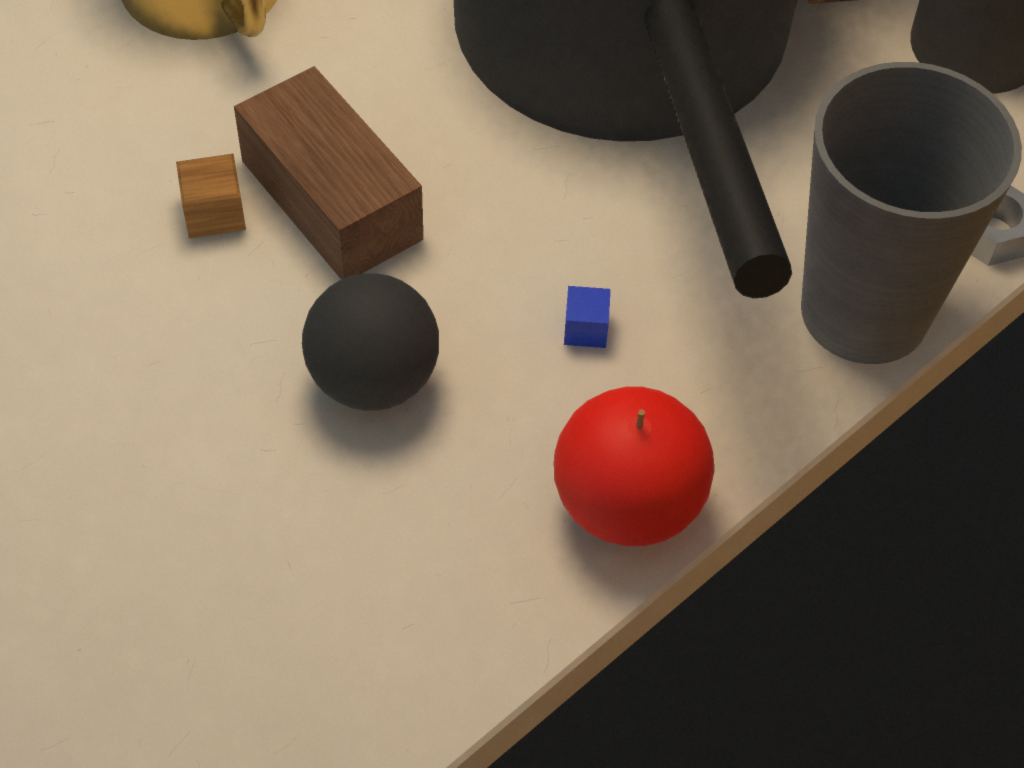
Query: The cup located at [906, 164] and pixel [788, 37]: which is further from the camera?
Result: pixel [788, 37]
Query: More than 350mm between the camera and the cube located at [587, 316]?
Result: Yep.
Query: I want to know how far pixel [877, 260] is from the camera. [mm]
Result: 727
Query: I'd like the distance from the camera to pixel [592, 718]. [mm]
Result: 1558
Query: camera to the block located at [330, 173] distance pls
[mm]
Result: 802
